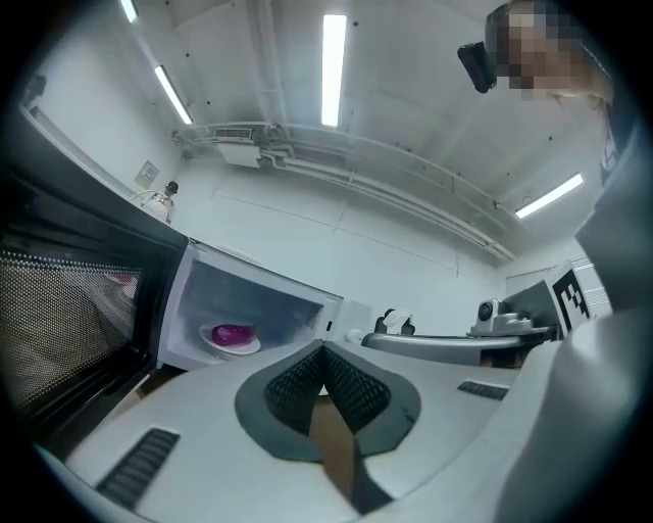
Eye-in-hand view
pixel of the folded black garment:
can't see any folded black garment
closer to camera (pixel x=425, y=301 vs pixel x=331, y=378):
pixel x=331, y=378
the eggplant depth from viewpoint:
27.8 centimetres
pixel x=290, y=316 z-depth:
45.6 centimetres
